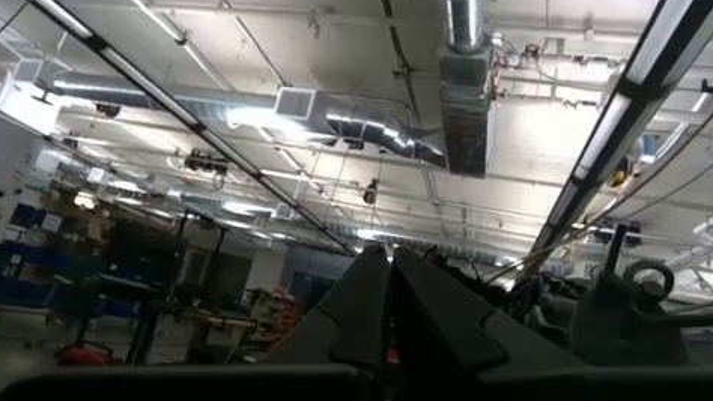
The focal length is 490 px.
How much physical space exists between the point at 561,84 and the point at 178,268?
300.7 centimetres

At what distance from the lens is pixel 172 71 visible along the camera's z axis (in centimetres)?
371.8

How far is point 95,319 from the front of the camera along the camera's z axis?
12.119ft

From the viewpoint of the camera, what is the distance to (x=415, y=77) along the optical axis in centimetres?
303.5

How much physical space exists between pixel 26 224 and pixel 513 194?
4377 mm

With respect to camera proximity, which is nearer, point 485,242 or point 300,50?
point 300,50

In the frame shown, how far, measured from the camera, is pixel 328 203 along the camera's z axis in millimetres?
5069

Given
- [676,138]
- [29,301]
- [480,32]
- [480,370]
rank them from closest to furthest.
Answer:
[480,370] < [480,32] < [676,138] < [29,301]

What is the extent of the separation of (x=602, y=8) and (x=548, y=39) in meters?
0.297

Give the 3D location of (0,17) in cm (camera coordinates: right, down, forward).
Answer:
(-258.3, -133.1, 340.1)

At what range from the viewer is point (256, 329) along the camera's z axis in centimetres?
454.0

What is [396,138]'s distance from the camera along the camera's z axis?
11.020ft

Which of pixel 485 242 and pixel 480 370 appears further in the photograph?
pixel 485 242

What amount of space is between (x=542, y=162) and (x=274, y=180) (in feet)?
8.598

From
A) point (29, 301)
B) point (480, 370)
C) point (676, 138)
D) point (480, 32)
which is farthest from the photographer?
point (29, 301)

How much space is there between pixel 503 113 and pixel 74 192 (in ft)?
13.170

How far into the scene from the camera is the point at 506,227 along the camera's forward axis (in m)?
4.894

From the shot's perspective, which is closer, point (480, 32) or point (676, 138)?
point (480, 32)

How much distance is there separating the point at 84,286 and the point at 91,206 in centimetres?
136.8

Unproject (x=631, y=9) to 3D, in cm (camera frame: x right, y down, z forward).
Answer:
(124.2, -86.5, 218.1)

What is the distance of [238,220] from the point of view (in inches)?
196.23

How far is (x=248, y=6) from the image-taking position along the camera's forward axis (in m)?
2.788

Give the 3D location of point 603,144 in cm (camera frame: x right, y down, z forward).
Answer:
(110.8, -25.0, 218.7)
